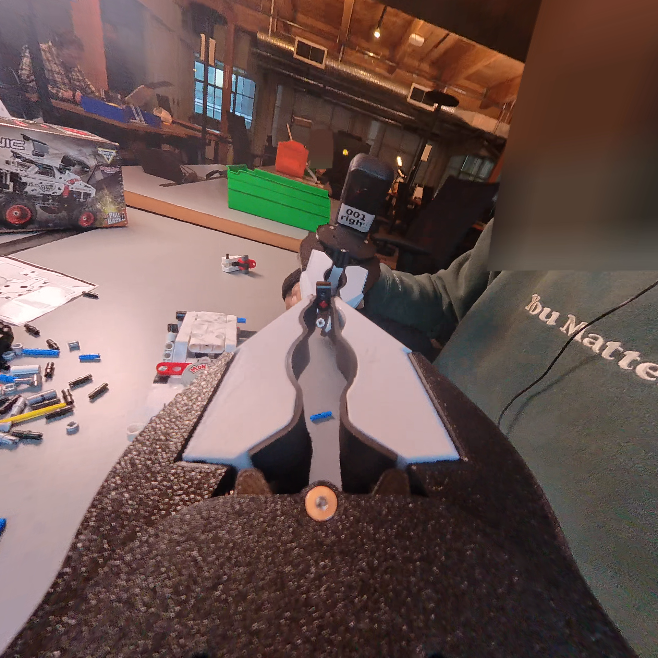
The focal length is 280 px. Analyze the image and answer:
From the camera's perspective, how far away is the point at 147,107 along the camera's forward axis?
119.47 inches

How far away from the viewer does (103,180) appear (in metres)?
0.481

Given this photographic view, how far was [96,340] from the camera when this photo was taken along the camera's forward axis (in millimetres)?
286

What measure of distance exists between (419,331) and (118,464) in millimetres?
460

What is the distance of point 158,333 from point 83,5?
6.933ft

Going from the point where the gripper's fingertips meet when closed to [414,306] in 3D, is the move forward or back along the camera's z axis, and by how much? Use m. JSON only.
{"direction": "forward", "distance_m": 0.301}

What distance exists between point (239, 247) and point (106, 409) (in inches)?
18.80

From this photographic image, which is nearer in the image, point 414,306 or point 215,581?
point 215,581

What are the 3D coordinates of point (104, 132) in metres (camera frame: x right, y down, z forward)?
(-2.008, -1.760, 2.467)

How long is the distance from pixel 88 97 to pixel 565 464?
358.1cm

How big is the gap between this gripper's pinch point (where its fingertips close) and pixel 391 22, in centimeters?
684.5

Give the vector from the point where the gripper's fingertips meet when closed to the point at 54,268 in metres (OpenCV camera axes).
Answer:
(-0.367, -0.067, 0.216)

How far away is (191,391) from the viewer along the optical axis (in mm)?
81

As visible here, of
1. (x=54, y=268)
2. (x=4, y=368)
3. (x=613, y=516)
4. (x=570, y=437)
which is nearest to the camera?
(x=613, y=516)

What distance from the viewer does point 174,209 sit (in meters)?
0.655

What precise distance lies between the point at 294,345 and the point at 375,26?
7182 millimetres

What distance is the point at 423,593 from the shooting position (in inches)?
1.65

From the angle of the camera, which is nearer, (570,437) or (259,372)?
(259,372)

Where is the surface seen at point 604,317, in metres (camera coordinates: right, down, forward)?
(0.212, -0.009, 0.213)

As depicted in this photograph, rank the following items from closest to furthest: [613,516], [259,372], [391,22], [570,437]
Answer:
[259,372], [613,516], [570,437], [391,22]

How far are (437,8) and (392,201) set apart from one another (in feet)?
6.816

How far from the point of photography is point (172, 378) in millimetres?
178

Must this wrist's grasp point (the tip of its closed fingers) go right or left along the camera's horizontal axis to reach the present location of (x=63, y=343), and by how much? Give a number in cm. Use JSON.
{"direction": "left", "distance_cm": 26.0}

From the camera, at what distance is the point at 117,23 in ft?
10.124

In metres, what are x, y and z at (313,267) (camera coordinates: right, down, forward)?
(-0.016, -0.062, 0.275)

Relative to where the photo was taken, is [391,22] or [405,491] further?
[391,22]

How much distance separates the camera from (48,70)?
215.0cm
